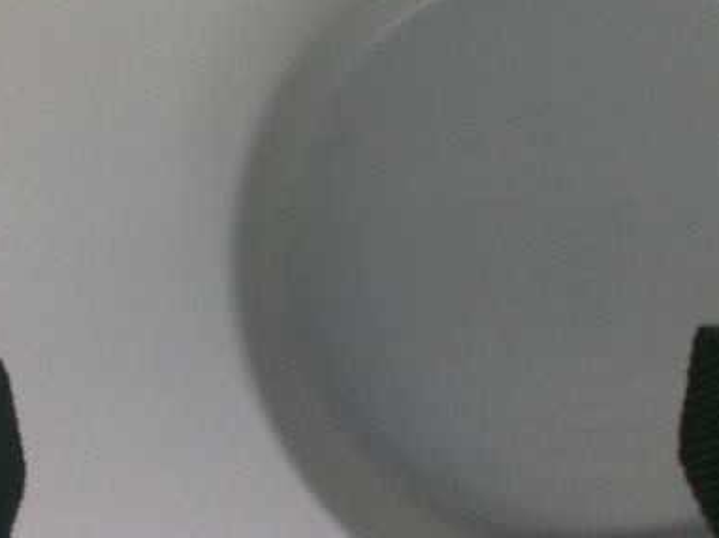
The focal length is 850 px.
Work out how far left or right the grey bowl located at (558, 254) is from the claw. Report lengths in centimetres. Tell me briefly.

Around 6 centimetres to the right.

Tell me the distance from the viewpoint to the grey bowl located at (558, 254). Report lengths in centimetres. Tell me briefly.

About 22 centimetres.

